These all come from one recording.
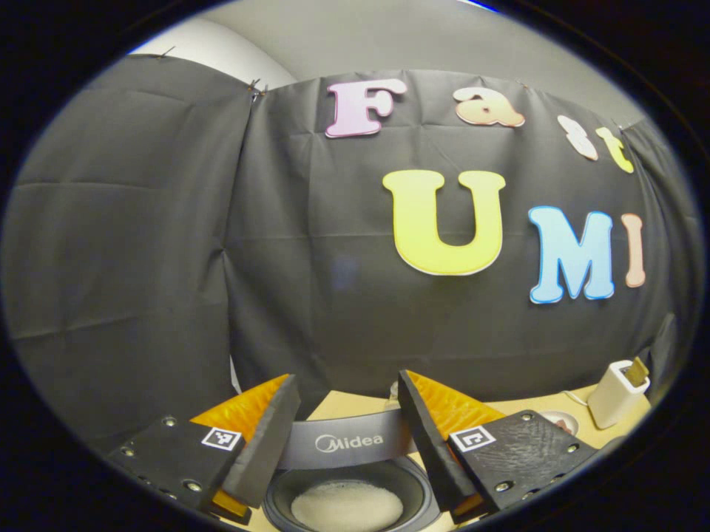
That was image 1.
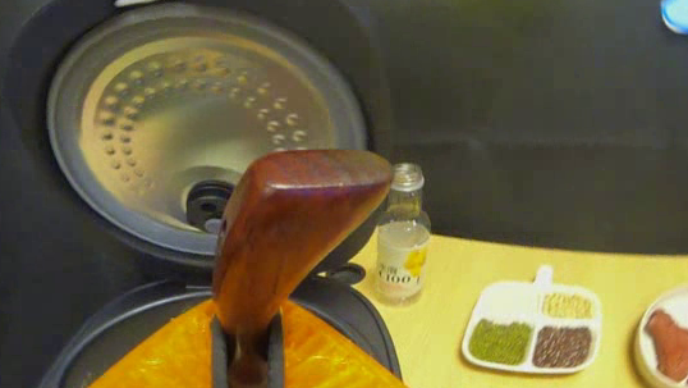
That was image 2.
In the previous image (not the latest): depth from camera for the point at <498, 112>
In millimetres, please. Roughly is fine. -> 550 millimetres
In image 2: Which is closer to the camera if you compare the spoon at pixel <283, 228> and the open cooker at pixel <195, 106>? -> The spoon
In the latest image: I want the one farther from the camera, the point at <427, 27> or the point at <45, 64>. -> The point at <427, 27>
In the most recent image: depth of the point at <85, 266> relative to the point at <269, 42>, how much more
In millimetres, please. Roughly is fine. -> 563 millimetres
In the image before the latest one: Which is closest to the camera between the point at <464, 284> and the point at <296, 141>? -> The point at <464, 284>
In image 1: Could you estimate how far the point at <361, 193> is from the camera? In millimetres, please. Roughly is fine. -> 663 millimetres
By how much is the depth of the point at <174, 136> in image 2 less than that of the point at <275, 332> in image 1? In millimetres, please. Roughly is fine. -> 475 millimetres
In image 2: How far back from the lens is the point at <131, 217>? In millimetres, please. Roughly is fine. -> 278 millimetres
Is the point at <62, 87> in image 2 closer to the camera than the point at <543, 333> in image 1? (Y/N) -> Y
